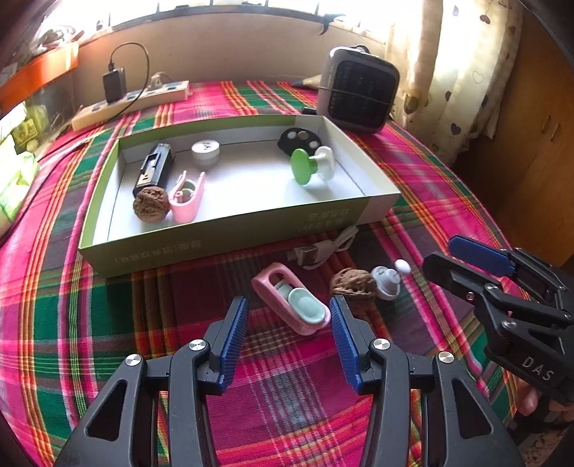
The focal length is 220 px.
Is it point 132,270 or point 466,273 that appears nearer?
point 466,273

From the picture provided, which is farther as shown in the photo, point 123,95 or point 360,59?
point 123,95

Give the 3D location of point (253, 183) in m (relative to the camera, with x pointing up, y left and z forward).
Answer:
(0.045, 0.030, 0.197)

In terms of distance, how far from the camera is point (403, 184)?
250 mm

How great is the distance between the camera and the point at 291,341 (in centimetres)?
11.9

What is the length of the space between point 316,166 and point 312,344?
5.70 inches

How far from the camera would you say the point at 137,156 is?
0.191 m

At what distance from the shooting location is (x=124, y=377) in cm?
5.0

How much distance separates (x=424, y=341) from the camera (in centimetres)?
12.8

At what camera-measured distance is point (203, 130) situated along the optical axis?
0.678ft

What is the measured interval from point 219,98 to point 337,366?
431 millimetres

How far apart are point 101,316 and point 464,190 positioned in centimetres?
48.9

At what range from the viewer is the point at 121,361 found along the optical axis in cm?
8.9

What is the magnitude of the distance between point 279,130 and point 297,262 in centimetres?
17.0

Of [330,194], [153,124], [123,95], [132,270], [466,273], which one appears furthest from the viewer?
[123,95]

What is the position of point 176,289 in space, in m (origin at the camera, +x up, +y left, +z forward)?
(-0.034, 0.070, 0.127)

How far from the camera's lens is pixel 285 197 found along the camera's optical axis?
7.53 inches
